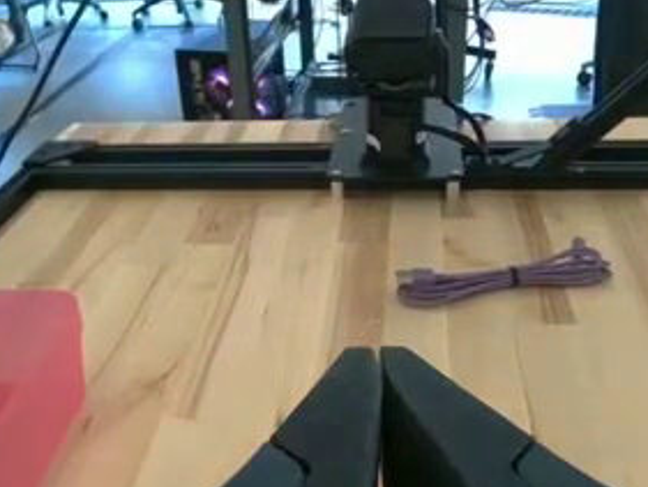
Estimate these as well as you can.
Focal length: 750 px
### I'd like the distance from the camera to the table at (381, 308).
The table at (381, 308) has a depth from the camera of 541mm.

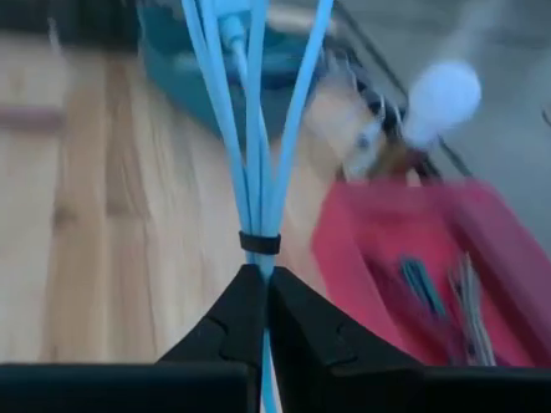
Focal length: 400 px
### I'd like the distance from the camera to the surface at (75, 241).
The surface at (75, 241) has a depth from the camera of 314mm.

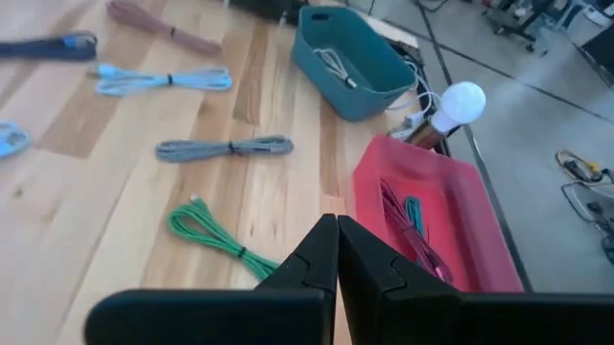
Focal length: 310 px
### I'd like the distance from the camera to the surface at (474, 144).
The surface at (474, 144) has a depth from the camera of 2413mm.

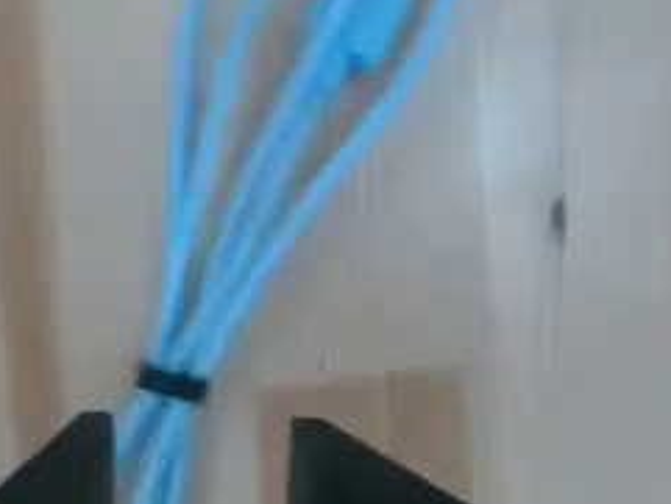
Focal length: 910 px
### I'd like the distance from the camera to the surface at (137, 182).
The surface at (137, 182) has a depth from the camera of 166mm.

